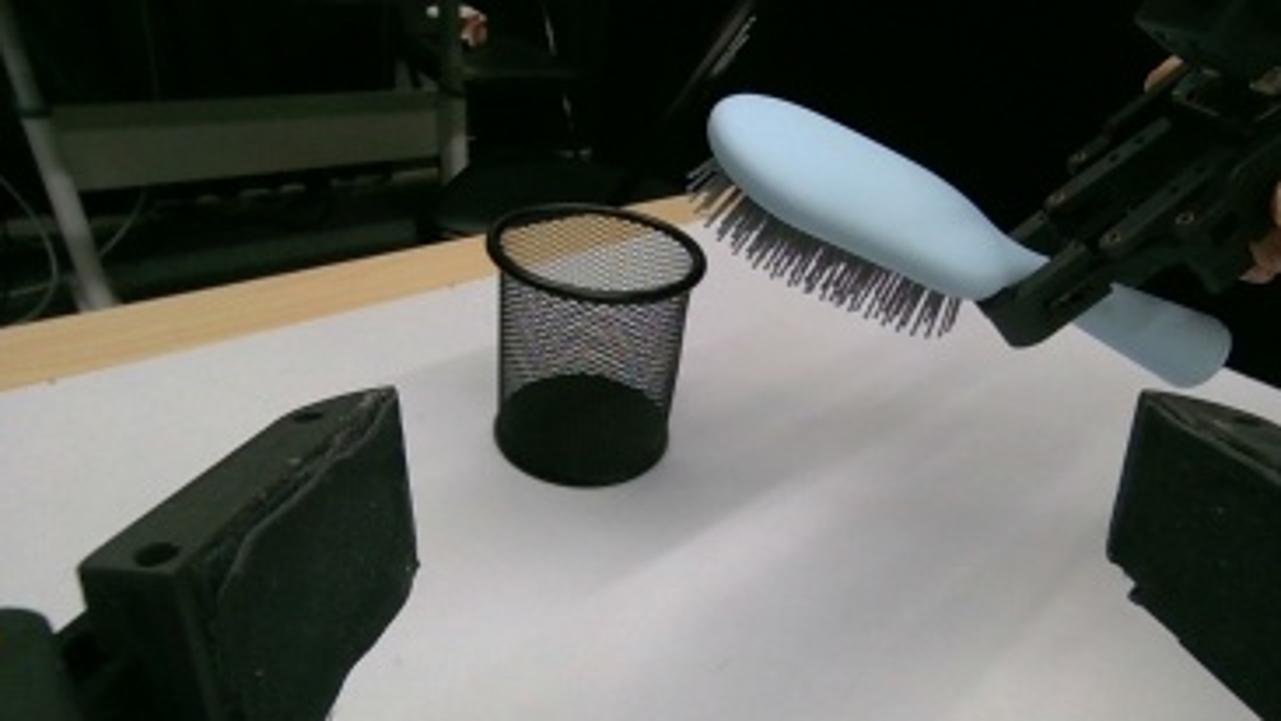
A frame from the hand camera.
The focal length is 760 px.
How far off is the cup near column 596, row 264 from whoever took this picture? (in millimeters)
Maybe 359 millimeters.
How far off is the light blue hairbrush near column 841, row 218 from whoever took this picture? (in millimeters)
Maybe 253 millimeters.
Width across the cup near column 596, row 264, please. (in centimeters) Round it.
7 centimeters or so.
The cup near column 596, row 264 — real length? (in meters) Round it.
Best guess, 0.13 meters.
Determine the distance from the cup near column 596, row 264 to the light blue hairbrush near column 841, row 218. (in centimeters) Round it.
Just about 14 centimeters.
